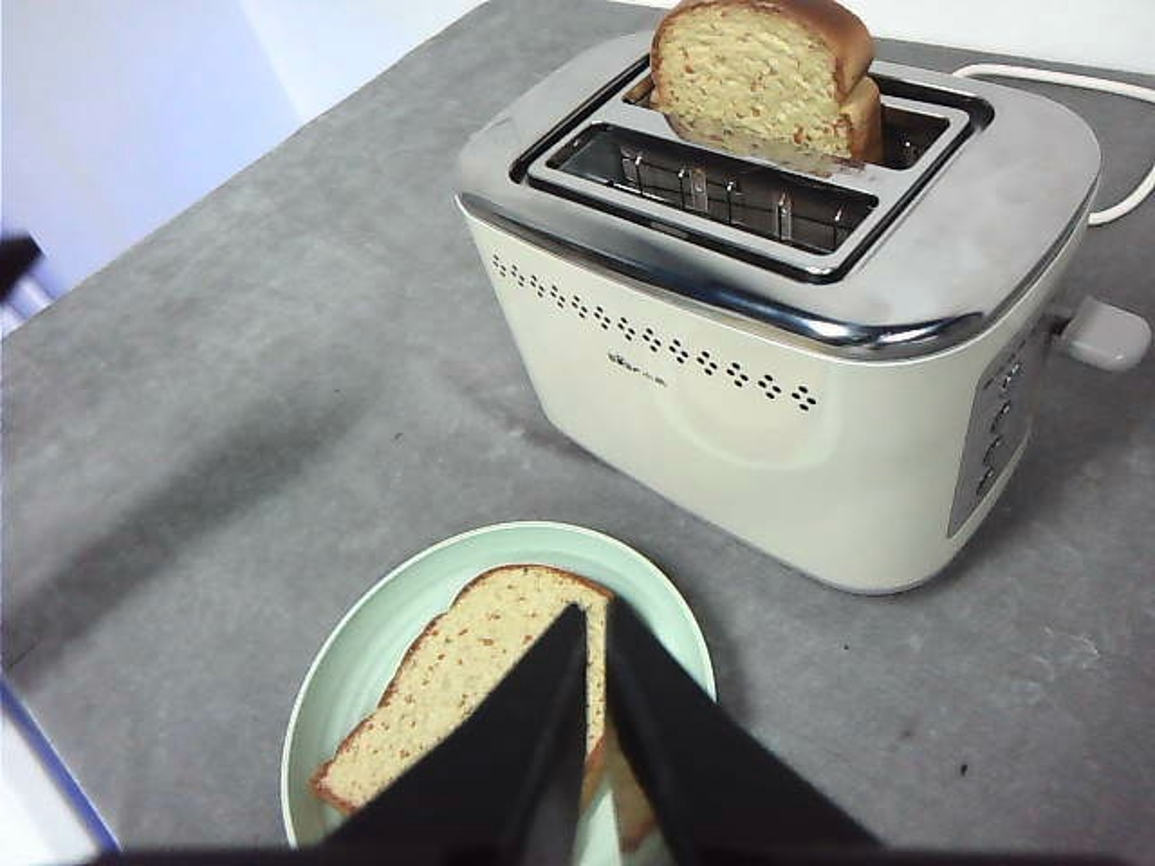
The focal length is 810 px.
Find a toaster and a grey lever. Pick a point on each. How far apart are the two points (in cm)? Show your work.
Toaster: at (776, 399), depth ≈ 30.0 cm
Grey lever: at (1105, 332), depth ≈ 30.7 cm
Gap in the image plane ≈ 12.7 cm
Depth gap = 30.7 − 30.0 = 0.7 cm
Straight-line distance = √(gap in the image plane² + depth gap²) = √(12.7² + 0.7²) = 12.7 cm
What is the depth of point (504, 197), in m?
0.348
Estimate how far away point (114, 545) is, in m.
0.525
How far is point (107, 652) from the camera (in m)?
0.471
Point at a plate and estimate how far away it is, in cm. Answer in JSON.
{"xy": [363, 652], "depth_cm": 41.7}
